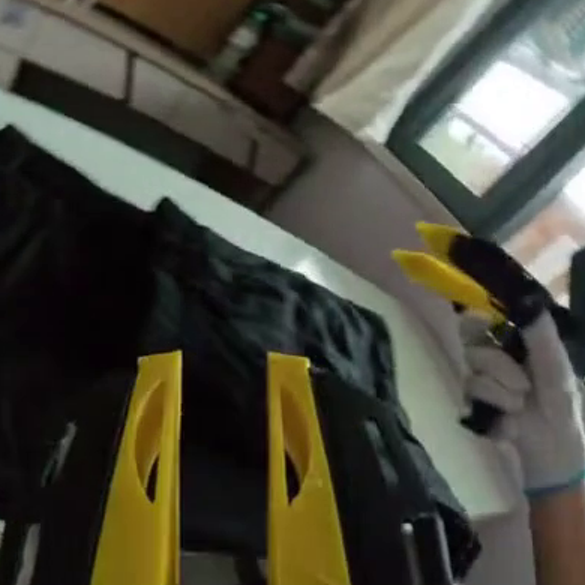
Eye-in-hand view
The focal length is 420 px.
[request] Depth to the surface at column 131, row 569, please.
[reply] Its depth is about 5.6cm.
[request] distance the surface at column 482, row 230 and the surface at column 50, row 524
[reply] Just about 147.0cm.
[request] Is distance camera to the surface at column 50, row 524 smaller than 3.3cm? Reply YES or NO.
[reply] NO
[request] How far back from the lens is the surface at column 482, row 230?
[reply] About 133.9cm.
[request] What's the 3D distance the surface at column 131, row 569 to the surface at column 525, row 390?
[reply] 28.1cm
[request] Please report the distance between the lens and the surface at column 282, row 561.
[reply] 6.1cm or so.
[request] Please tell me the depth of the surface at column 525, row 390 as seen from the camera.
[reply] Its depth is about 26.3cm.
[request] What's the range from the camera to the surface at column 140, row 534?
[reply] Approximately 6.2cm.
